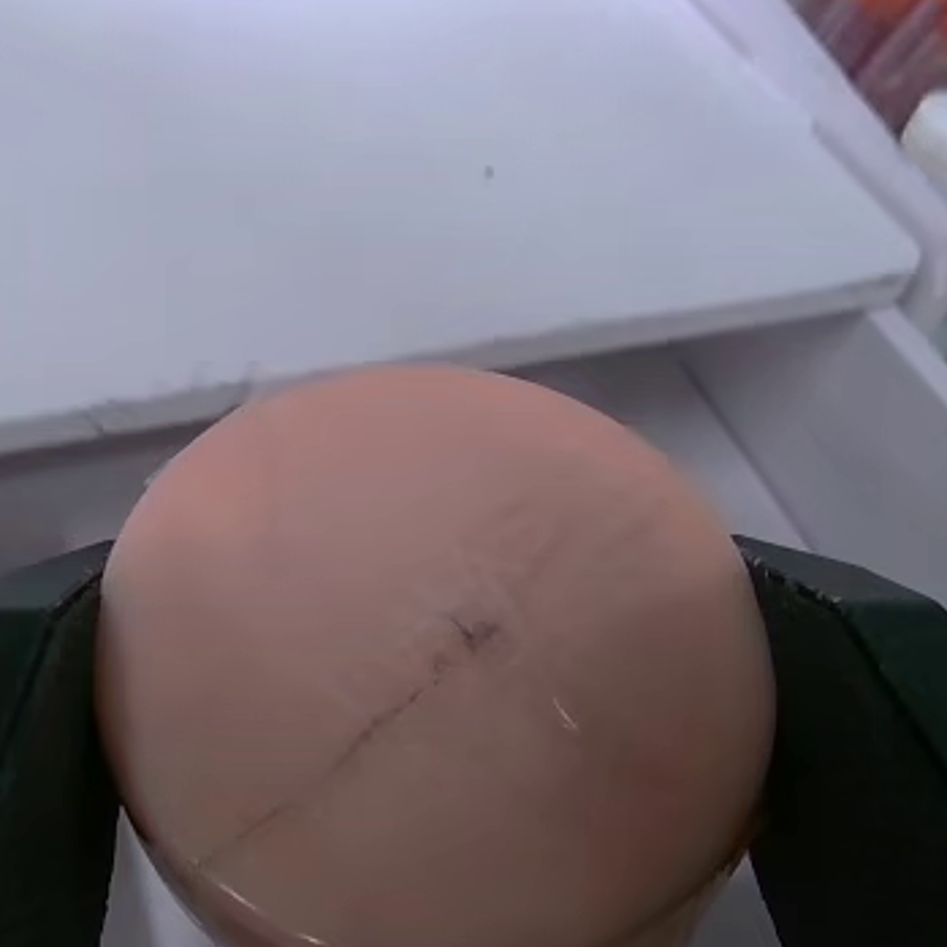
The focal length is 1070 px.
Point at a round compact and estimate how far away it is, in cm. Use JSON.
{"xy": [438, 674], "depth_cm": 8.5}
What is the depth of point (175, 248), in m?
0.142
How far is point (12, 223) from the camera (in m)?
0.143
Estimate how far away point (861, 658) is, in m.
0.075
